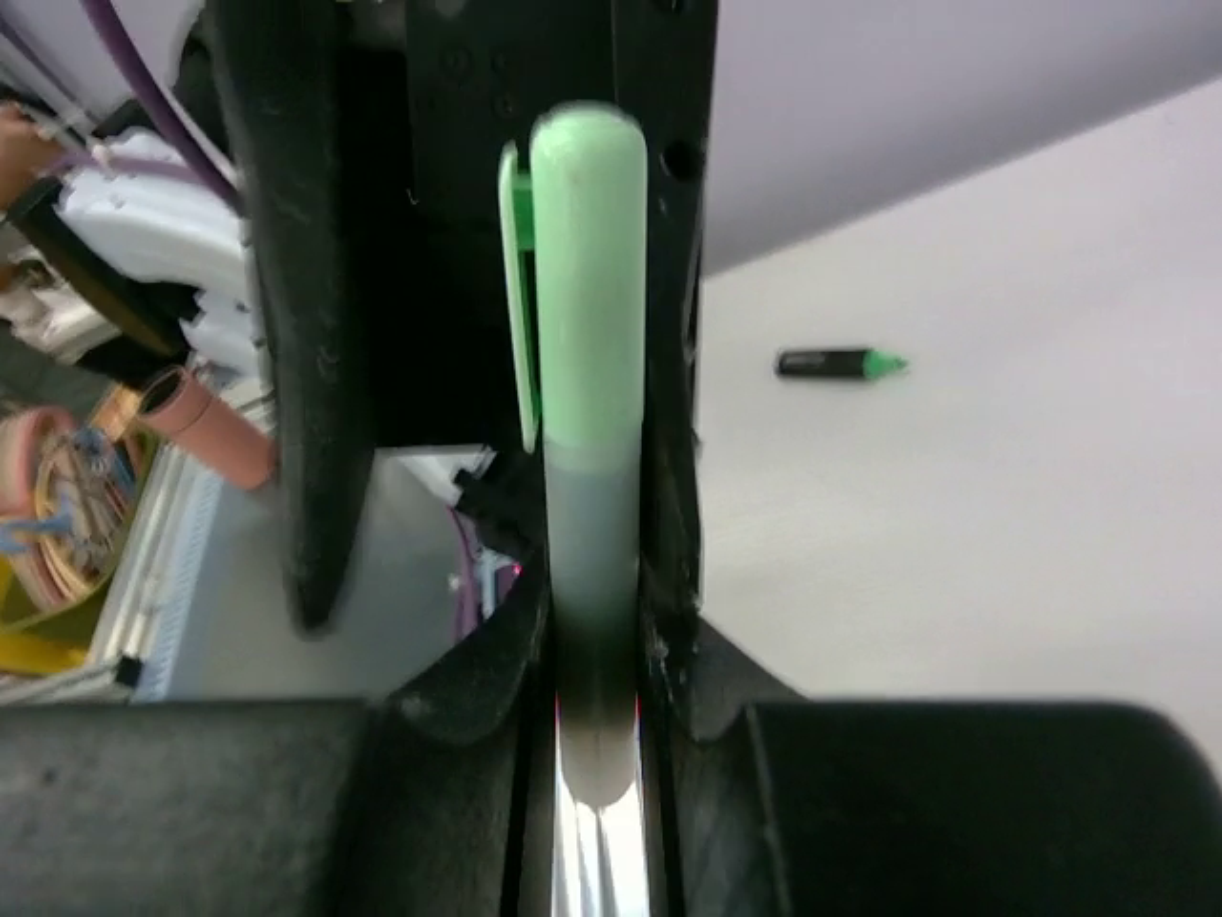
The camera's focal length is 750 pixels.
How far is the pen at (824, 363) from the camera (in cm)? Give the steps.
Physical span ≈ 9.8 cm
Opposite edges: (776, 363), (905, 363)
Span in the image = 905 - 776 = 129 px
Depth = focal length · physical span / span in the image = 750 · 9.8 / 129 = 57.0 cm
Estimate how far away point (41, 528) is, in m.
1.212
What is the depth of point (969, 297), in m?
0.580
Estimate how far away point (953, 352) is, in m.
0.558
